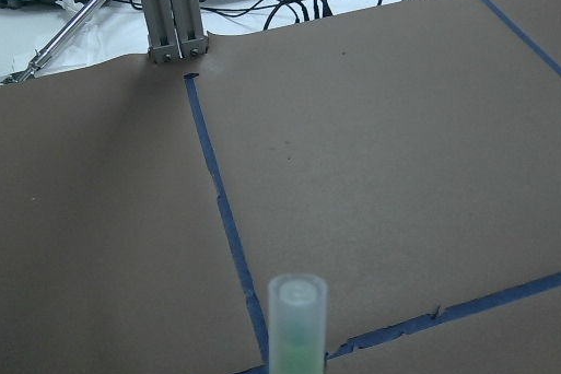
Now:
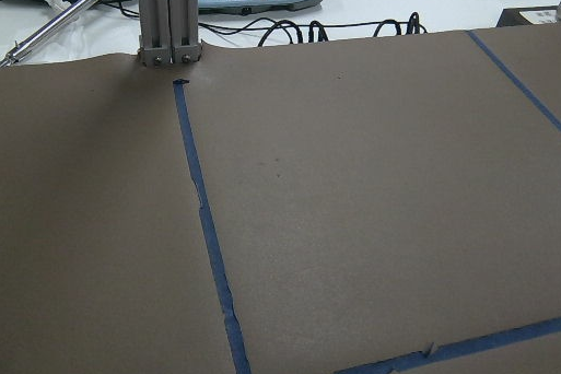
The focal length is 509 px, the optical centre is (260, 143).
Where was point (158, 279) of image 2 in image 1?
[184, 267]
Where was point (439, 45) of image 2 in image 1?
[443, 7]
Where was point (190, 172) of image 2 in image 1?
[206, 163]
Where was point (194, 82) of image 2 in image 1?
[203, 74]
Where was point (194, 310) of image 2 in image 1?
[218, 292]
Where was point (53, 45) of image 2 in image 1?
[71, 48]
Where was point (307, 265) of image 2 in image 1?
[320, 242]
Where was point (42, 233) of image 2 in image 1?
[77, 235]
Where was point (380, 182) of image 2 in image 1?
[386, 155]
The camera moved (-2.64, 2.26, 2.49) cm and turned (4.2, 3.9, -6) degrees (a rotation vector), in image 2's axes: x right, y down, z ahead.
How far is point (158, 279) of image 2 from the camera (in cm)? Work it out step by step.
Match in image 1: (184, 267)
Lens distortion: small
Without the rotation = (184, 267) rotated by (-4.2, -3.9, 6) degrees = (131, 298)
Disparity in x = 131 - 158 = -27 px
Pixels from centre = 131 - 260 = -129 px
Depth = (focal length · move right - pixels from centre · move ahead) / disparity = (509 · (-2.64) - (-129) · 2.49) / (-27) = (-1343.76 - (-321.21)) / (-27) = -1022.55 / (-27) = 37.9 cm
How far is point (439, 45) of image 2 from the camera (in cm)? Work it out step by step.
Match in image 1: (443, 7)
Lens distortion: small
Without the rotation = (443, 7) rotated by (-4.2, -3.9, 6) degrees = (413, 66)
Disparity in x = 413 - 439 = -26 px
Pixels from centre = 413 - 260 = 153 px
Depth = (focal length · move right - pixels from centre · move ahead) / disparity = (509 · (-2.64) - 153 · 2.49) / (-26) = (-1343.76 - 380.97) / (-26) = -1724.73 / (-26) = 66.3 cm
